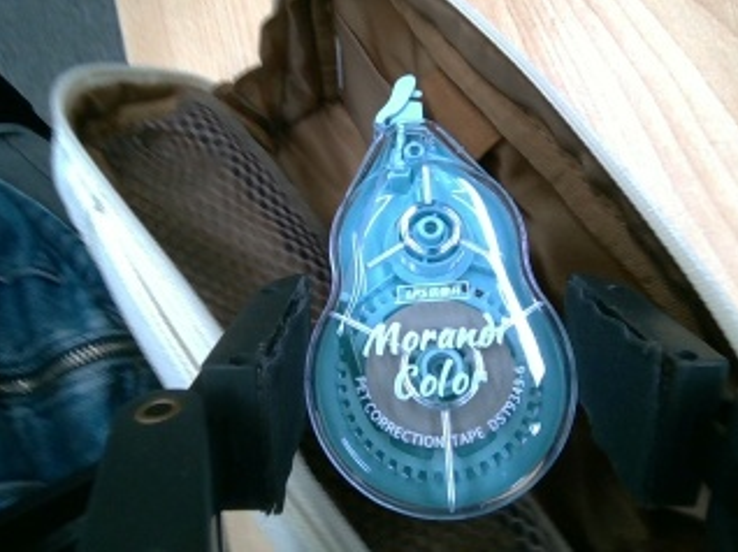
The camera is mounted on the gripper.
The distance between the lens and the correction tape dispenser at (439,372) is 8.9 cm.
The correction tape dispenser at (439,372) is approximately 4.3 cm in width.
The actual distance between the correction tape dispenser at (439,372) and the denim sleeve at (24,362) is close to 22.1 cm.
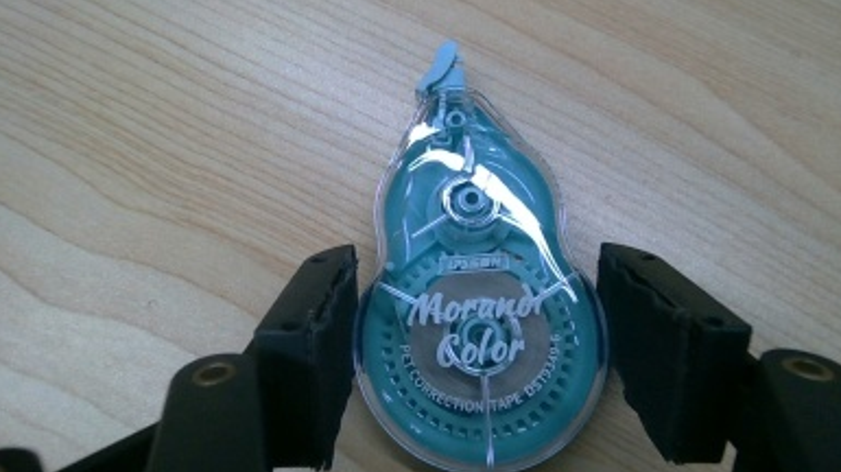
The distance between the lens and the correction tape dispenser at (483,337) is 9.2 cm.
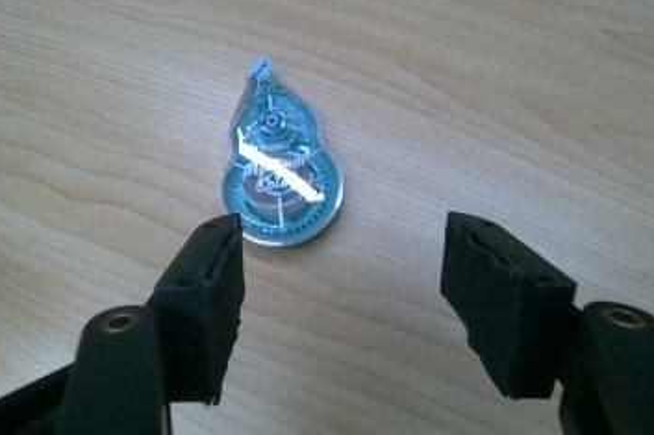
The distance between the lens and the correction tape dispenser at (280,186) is 16.3 cm.
